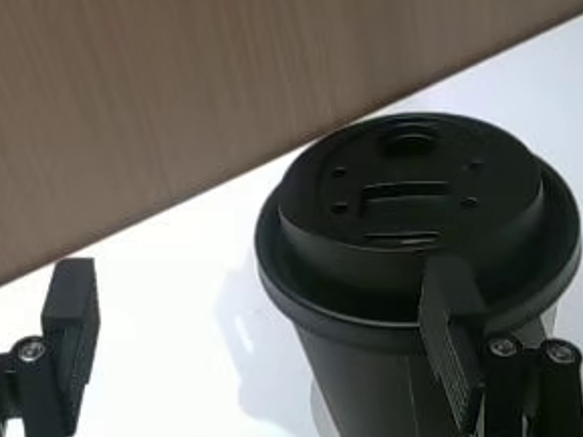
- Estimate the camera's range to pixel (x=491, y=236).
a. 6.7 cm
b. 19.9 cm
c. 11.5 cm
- b
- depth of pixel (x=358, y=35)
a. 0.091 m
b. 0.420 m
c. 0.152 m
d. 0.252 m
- b
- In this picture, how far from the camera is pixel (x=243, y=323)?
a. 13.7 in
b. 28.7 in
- a
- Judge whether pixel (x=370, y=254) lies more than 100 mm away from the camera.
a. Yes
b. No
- a
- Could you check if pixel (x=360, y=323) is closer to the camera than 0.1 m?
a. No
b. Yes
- a
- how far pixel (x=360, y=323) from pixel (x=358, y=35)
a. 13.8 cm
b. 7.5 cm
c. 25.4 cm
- c
